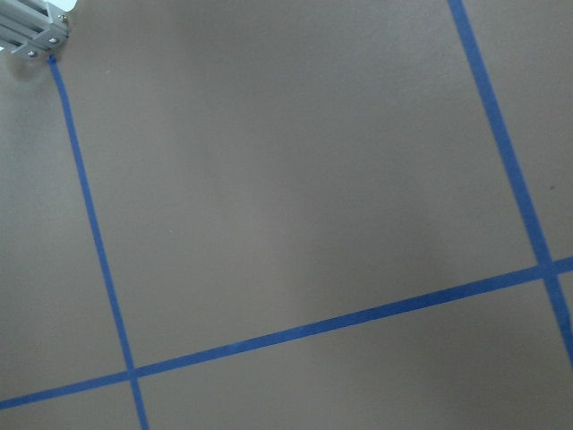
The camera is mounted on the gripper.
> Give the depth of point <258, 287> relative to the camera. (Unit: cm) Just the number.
38.5
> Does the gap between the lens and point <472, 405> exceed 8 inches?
Yes.
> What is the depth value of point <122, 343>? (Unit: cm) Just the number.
43.2
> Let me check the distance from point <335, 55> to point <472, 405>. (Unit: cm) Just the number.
31.3
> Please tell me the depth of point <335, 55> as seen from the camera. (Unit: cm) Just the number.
36.7
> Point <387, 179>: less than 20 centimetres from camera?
No.
